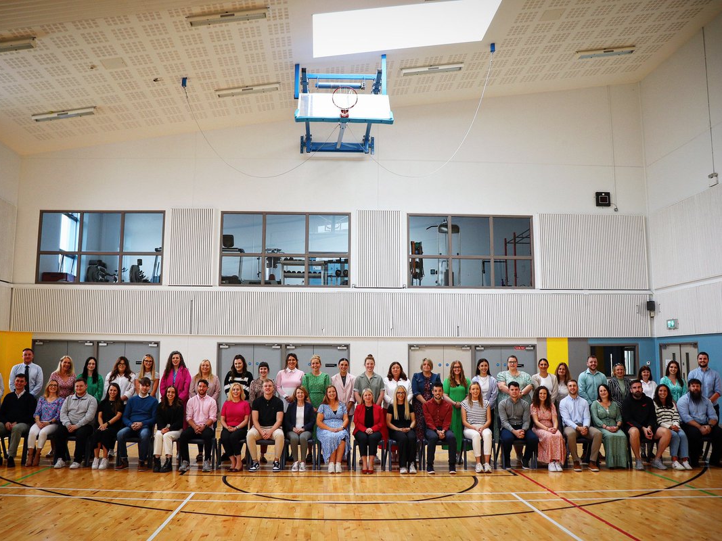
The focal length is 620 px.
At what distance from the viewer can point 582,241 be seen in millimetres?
14365

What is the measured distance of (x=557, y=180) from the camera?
573 inches

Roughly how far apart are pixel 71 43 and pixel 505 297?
10.0 metres

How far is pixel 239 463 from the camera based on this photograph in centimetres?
820

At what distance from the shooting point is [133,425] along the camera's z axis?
8.09 metres

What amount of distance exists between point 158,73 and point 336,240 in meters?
5.14

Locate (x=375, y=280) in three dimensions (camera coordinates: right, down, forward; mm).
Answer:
(319, 237, 13939)

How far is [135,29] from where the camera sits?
1024 centimetres

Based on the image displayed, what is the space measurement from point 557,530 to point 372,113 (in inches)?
285

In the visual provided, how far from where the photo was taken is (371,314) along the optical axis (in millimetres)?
13805

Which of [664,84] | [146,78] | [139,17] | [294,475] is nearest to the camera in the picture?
[294,475]

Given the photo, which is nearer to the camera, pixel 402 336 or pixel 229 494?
pixel 229 494

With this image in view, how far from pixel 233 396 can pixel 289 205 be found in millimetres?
6482

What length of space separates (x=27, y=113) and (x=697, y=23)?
13492mm

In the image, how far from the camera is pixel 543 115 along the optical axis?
48.2ft

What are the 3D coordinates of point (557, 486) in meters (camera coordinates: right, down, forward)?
(2.33, 2.56, 7.35)

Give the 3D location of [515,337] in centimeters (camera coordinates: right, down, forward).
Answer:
(348, 152, 1402)

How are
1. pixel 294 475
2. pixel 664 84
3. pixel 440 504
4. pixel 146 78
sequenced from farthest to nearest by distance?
pixel 664 84 → pixel 146 78 → pixel 294 475 → pixel 440 504

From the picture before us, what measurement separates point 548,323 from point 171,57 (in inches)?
380

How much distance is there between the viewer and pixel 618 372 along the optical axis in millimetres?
9031

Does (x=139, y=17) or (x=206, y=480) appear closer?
(x=206, y=480)

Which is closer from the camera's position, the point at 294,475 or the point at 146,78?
the point at 294,475

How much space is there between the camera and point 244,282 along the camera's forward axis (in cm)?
1392
